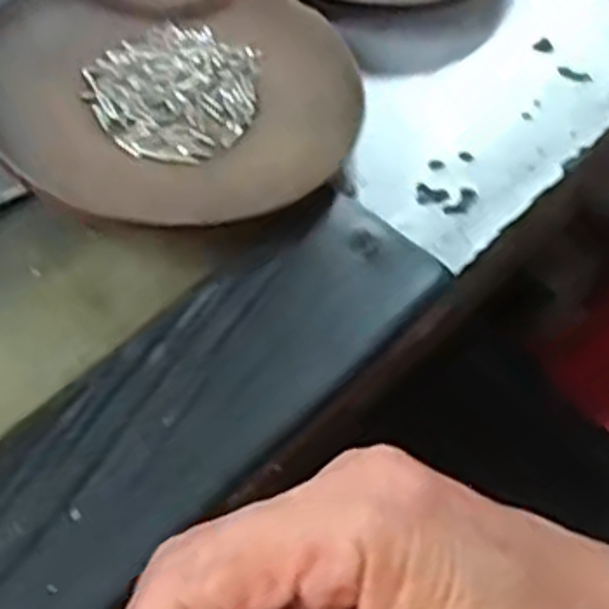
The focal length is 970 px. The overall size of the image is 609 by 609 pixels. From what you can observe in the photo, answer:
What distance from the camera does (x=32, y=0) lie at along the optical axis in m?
0.31

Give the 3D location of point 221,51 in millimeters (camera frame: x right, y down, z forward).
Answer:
(-27, -82, 314)

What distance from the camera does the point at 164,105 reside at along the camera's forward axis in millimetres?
300

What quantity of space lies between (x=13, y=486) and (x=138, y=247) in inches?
3.15

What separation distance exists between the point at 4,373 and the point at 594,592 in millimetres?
156

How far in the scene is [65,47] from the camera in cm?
30.5

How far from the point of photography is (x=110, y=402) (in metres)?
0.24

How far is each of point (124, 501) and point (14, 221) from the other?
0.10 meters

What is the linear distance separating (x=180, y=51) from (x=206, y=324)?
0.10 meters

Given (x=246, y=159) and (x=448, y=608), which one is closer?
(x=448, y=608)

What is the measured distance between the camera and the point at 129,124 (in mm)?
294

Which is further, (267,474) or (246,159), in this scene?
(246,159)

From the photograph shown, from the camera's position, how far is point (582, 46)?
0.34 metres

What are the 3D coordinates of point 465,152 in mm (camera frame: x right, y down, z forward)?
(52, -49, 313)

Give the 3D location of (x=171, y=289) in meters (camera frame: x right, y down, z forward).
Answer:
(-0.038, -0.004, 0.275)

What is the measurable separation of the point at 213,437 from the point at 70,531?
4.1 centimetres

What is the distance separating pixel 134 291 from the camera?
27.4cm

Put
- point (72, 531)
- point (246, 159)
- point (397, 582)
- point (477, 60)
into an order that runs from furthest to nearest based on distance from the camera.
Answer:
point (477, 60)
point (246, 159)
point (72, 531)
point (397, 582)

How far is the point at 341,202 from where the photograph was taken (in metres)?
0.28

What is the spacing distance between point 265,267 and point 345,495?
98 mm

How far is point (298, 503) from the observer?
183 millimetres

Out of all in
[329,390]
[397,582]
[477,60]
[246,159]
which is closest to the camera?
[397,582]

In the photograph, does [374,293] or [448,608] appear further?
[374,293]
